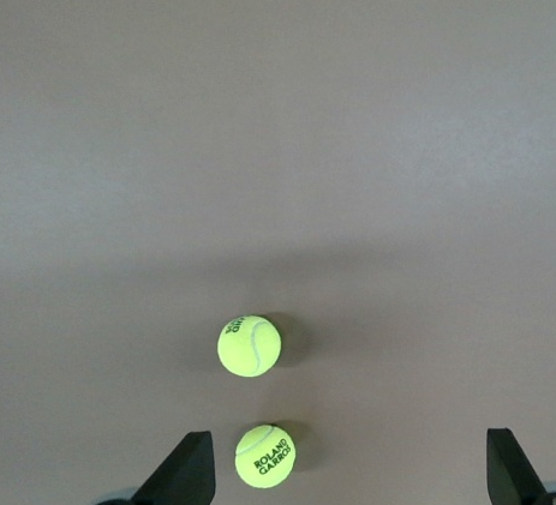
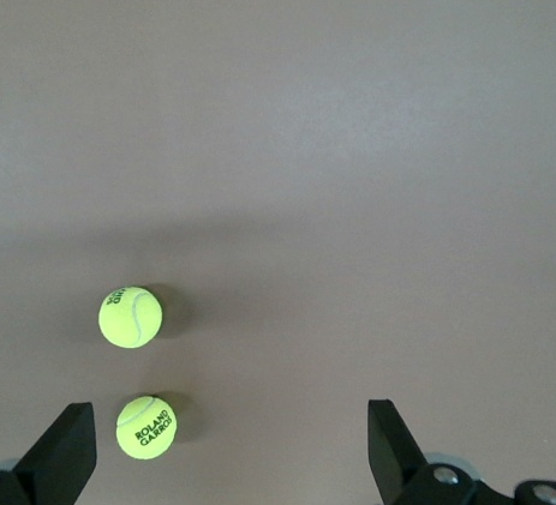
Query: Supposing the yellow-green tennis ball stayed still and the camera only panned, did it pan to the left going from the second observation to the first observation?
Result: yes
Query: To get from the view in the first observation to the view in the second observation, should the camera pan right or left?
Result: right
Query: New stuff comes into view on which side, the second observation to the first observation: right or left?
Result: left
